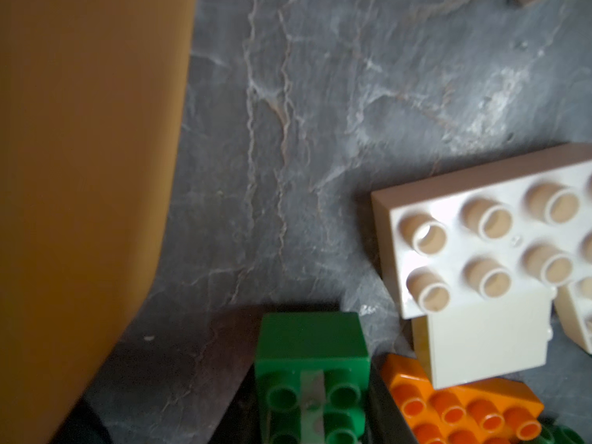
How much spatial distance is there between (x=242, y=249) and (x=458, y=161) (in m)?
0.073

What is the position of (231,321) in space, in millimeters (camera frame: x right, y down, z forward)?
(-23, 34, 97)

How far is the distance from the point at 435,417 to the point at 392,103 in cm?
10.8

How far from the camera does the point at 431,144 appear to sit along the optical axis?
0.254 ft

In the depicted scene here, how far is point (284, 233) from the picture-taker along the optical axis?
0.284 ft

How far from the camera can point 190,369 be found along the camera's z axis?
0.104 meters

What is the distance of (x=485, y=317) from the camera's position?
0.077m

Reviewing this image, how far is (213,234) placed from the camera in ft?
0.286

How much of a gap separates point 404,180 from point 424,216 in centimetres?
2.0

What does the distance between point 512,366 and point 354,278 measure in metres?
0.058

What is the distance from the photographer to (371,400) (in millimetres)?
73

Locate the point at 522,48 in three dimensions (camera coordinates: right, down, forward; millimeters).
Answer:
(62, -45, 69)

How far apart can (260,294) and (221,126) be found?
53 mm

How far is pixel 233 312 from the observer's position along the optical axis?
0.315 feet

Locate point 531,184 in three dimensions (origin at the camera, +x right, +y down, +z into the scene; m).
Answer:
(0.058, -0.009, 0.062)

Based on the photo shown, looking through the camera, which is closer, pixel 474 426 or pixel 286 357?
pixel 286 357

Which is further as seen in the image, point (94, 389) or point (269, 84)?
point (94, 389)

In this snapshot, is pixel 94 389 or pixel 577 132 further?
pixel 94 389

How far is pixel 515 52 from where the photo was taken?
0.070 metres

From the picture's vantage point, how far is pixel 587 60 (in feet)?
0.229

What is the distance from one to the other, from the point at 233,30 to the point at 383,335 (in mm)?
103
